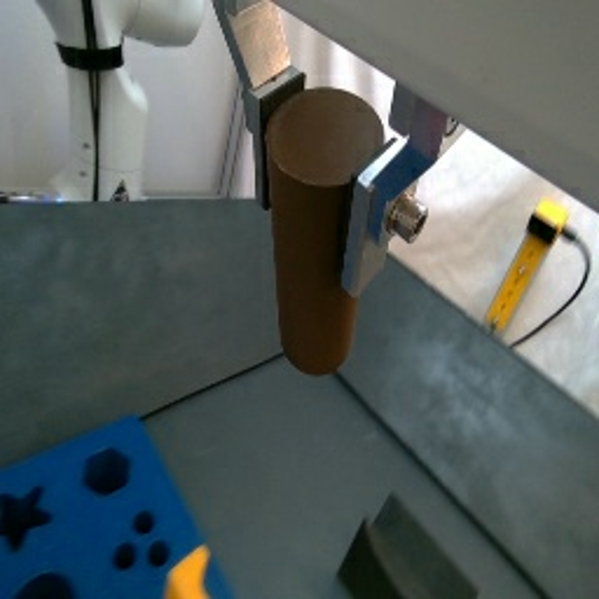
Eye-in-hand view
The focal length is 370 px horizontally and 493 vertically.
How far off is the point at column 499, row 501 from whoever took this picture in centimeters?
Roughly 52.0 cm from the viewpoint.

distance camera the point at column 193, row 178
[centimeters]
About 104.8 cm from the camera.

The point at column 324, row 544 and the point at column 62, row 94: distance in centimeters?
Looks like 83.3 cm.

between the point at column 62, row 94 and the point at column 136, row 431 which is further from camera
It's the point at column 62, row 94.

